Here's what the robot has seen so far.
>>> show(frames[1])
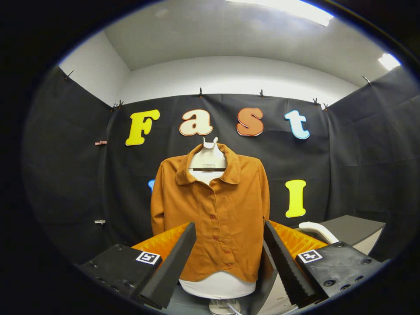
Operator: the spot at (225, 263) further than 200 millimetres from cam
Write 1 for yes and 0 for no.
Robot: 1
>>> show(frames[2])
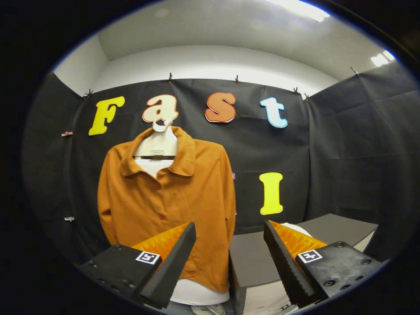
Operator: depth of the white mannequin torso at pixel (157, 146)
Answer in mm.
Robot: 399
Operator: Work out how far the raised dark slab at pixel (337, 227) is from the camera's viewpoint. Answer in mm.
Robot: 298
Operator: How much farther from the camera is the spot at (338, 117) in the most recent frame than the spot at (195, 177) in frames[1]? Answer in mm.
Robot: 250
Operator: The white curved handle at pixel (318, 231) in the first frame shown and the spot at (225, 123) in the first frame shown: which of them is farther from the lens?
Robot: spot at (225, 123) in the first frame shown
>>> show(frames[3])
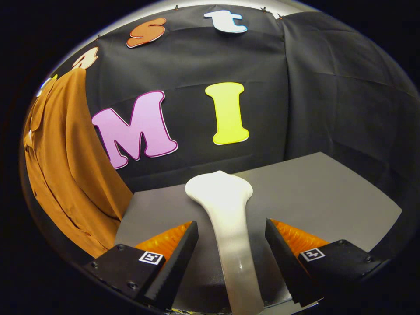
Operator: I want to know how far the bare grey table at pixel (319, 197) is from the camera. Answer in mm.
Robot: 165
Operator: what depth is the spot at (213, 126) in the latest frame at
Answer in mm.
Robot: 639
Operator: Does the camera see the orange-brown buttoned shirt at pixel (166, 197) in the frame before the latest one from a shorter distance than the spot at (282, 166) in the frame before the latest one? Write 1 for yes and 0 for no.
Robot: 1
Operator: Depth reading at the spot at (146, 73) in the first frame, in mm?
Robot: 1316
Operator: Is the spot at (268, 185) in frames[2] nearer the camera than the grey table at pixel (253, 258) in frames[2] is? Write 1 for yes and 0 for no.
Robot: 0
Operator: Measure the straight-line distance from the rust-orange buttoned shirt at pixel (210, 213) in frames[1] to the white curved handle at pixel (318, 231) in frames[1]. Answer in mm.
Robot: 420
